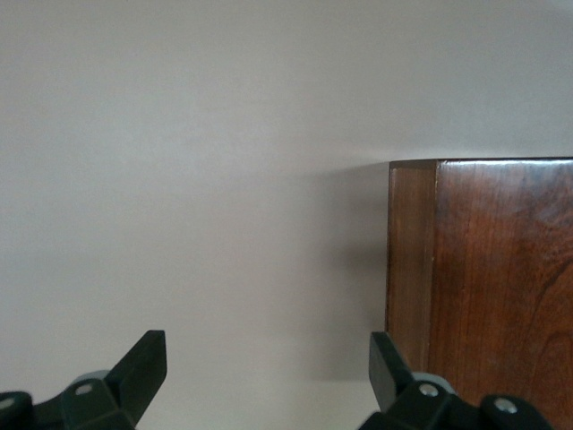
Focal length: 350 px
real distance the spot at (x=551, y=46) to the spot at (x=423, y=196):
0.382 m
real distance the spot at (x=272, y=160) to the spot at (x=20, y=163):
0.452 m
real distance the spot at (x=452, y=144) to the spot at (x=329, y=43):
0.266 m
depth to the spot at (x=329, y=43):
0.568 m
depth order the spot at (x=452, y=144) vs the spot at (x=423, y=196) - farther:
The spot at (x=452, y=144)
